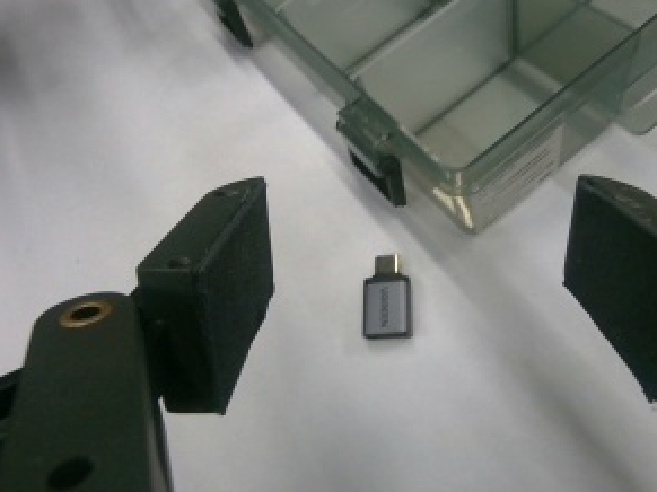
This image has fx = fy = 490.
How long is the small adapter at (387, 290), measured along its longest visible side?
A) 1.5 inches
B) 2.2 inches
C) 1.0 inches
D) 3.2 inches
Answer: C
